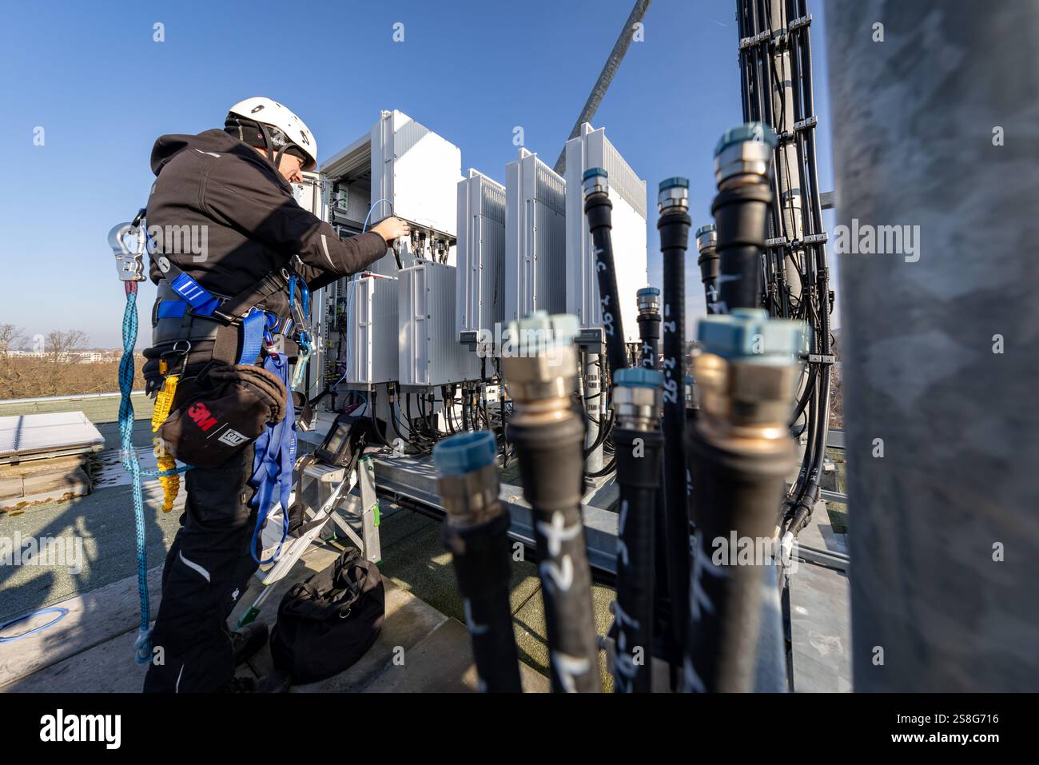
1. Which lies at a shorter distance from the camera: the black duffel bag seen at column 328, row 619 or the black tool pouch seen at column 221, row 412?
The black tool pouch
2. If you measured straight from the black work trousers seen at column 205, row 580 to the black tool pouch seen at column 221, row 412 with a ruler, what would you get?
47 centimetres
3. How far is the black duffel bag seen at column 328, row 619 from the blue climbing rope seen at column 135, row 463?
76 centimetres
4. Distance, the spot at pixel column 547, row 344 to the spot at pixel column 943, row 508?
43 centimetres
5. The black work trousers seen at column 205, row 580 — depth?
127 centimetres
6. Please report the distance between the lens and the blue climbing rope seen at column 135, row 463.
135 centimetres
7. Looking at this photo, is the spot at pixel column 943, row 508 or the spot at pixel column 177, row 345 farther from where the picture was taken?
The spot at pixel column 177, row 345
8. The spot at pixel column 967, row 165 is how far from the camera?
45 centimetres
